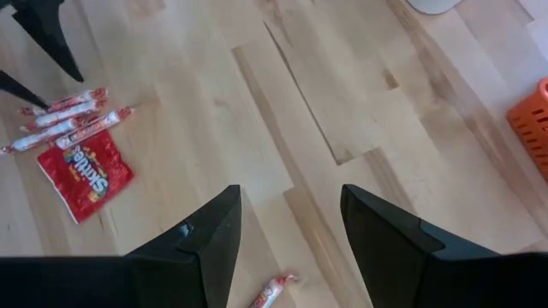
Assuming camera axes x forward, y left, z up, what's the position vector of the red packet with respect to the gripper fingertips, in cm? -> 16.1, 19.0, -0.1
